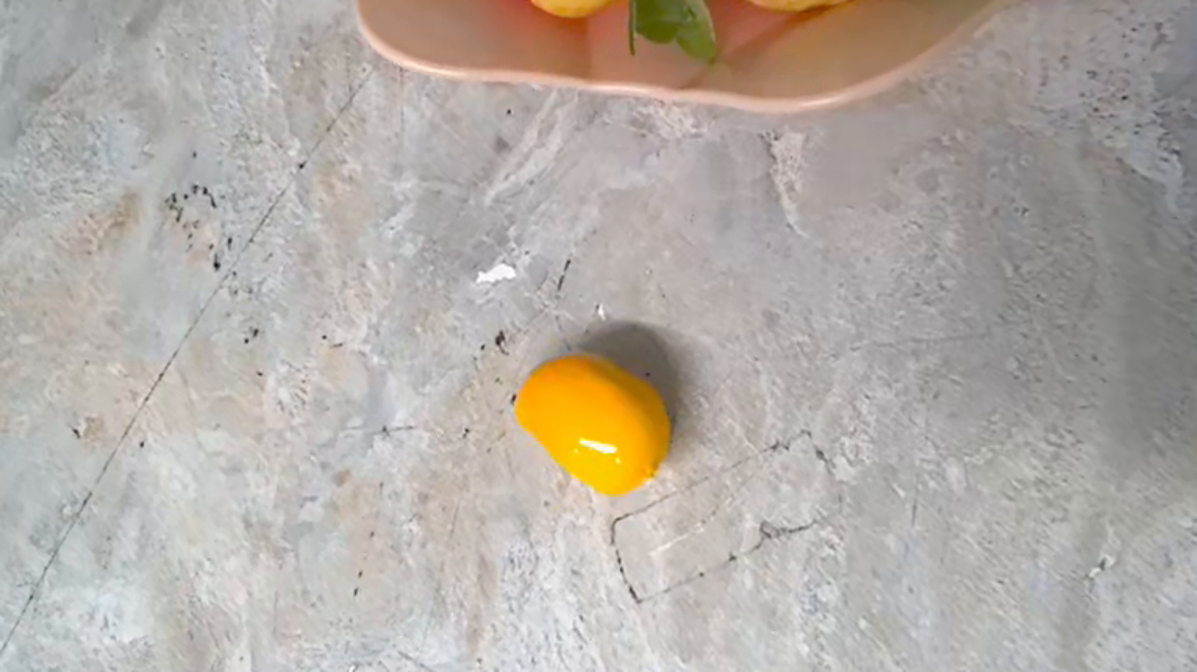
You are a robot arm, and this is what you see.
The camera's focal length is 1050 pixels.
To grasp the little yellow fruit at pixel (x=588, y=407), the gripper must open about 0.034 m.
